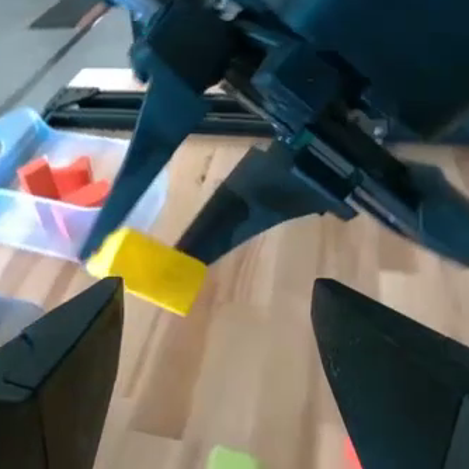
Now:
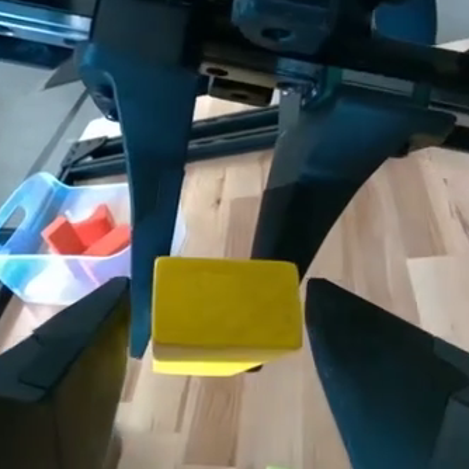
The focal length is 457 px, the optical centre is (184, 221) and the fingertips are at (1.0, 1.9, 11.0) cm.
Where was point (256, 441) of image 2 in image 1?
[207, 417]
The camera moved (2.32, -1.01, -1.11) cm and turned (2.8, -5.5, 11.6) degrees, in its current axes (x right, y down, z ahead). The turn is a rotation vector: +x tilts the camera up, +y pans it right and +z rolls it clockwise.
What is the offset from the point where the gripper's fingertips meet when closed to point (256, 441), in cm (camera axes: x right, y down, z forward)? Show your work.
In image 1: (207, 417)
Lens distortion: small
With the camera's turn undone = (207, 417) rotated by (-2.8, 5.5, -11.6) degrees = (295, 433)
Disparity in x = 295 - 256 = 39 px
Pixels from centre = 295 - 184 = 111 px
Depth = (focal length · move right - pixels from centre · move ahead) / disparity = (457 · 2.32 - 111 · (-1.11)) / 39 = (1060.24 - (-123.21)) / 39 = 1183.45 / 39 = 30.3 cm
Right of the camera = (x - centre x) · depth / focal length = (256 - 184) · 30.3 / 457 = 4.8 cm
Down from the camera = (y - centre y) · depth / focal length = (441 - 221) · 30.3 / 457 = 14.6 cm
Offset = (right, down, depth) - fingertips = (4.8, 14.6, 30.3) - (1.0, 1.9, 11.0) = (3.8, 12.7, 19.3) cm
Between the fingers? no
